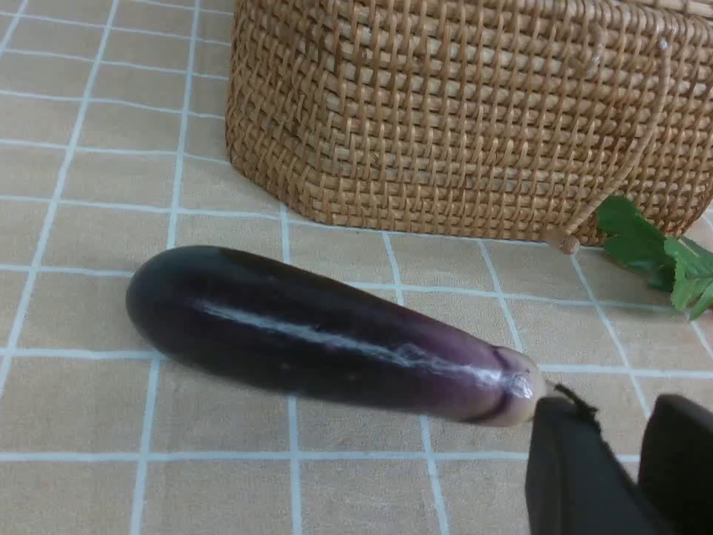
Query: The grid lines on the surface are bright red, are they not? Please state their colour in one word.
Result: White
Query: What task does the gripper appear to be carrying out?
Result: Grasping an eggplant by its stem
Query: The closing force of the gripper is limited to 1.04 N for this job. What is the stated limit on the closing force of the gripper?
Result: 1.04 N
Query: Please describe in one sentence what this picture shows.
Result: A dark gripper is at the stem end of a purple eggplant near a woven basket, on a tan surface with a pale grid pattern.
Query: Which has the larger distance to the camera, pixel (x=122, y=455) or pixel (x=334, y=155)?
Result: pixel (x=334, y=155)
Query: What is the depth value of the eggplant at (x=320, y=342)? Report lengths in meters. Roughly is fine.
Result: 0.21 m
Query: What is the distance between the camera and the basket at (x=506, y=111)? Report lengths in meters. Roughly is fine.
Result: 0.27 m
